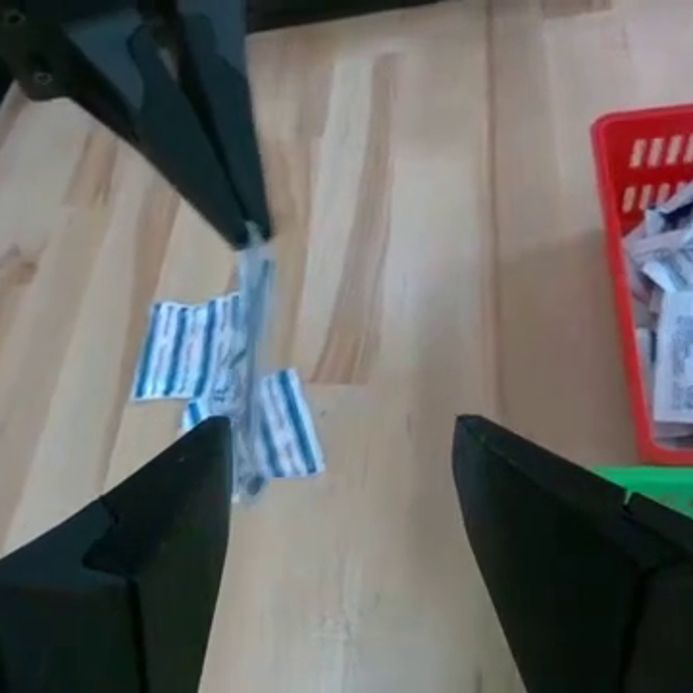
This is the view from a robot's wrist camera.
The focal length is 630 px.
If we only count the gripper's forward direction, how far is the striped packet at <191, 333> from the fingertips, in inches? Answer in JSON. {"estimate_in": 8.6}
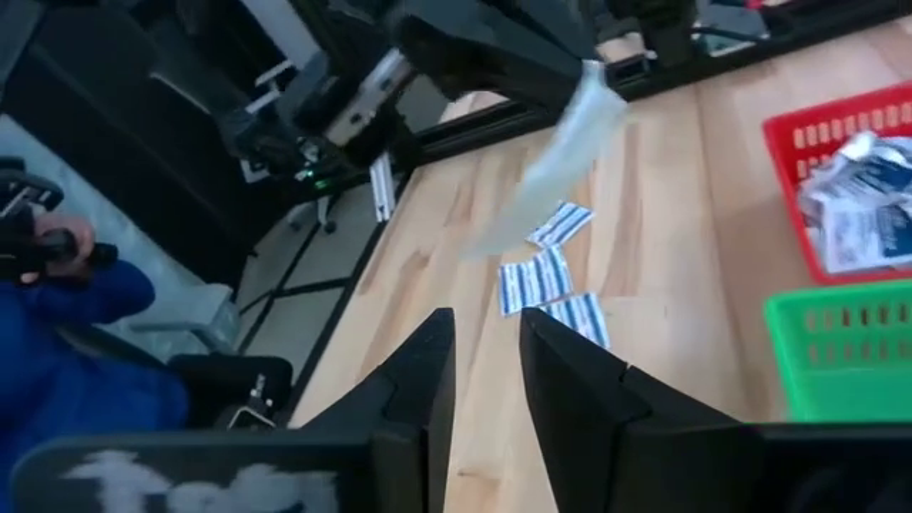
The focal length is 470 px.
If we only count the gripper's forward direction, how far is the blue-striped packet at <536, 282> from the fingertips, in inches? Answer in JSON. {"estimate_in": 10.8}
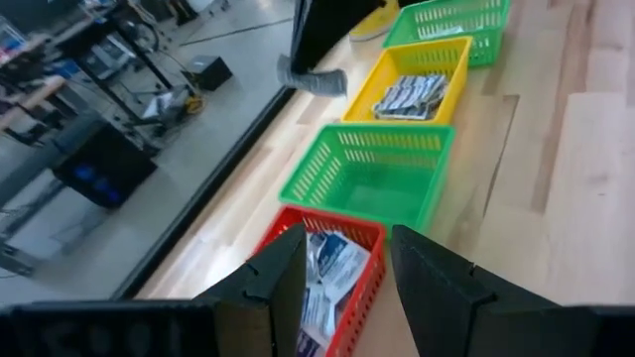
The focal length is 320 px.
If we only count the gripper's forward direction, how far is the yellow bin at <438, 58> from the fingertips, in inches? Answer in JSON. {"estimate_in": 13.4}
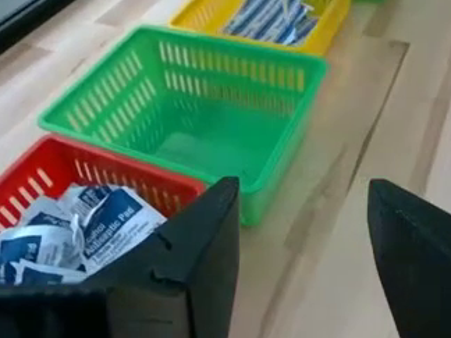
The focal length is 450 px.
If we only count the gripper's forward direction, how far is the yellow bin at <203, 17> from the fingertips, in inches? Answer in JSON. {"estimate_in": 11.0}
